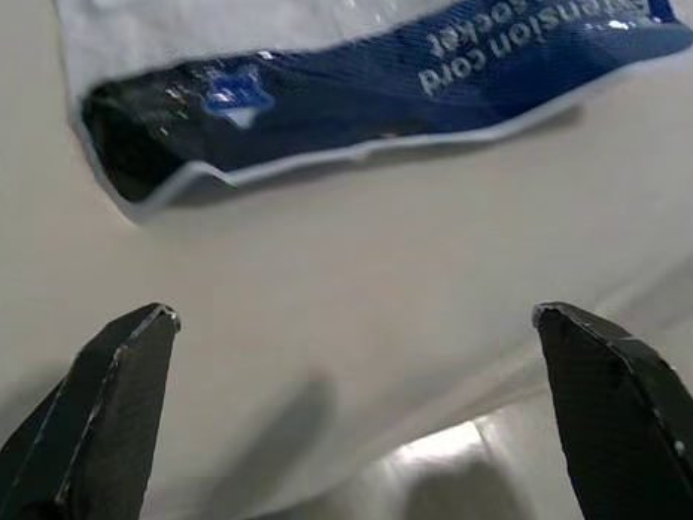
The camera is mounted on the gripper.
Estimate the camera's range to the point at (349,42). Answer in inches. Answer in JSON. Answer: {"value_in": 7}
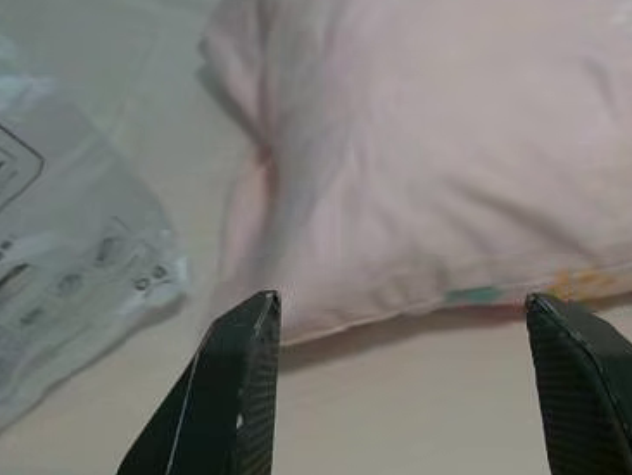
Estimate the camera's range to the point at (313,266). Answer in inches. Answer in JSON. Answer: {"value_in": 15}
